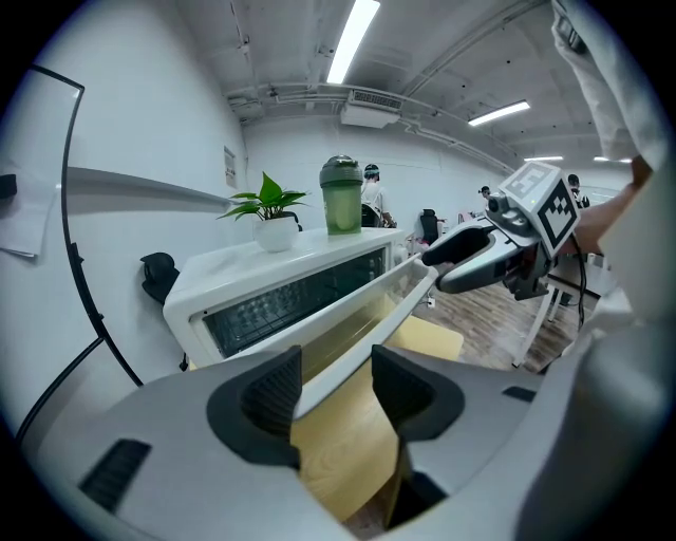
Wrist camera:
Give me the depth of the point at (251, 294). In mm, please.
I'd estimate 146 millimetres.

Work out which of the point at (401, 147) and the point at (452, 284) is closer to the camera.
The point at (452, 284) is nearer.

Measured from the camera, is the point at (270, 138) farther than the point at (365, 149)?
no

Tell me: the point at (217, 331) or the point at (255, 337), which is nearer the camera?
It's the point at (217, 331).

How far are the point at (255, 337) and the point at (217, 331) from each other in mm?
They're about 256 millimetres apart.

what's the real distance the point at (251, 294) to the point at (365, 149)
In mm, please.
About 3741 millimetres.

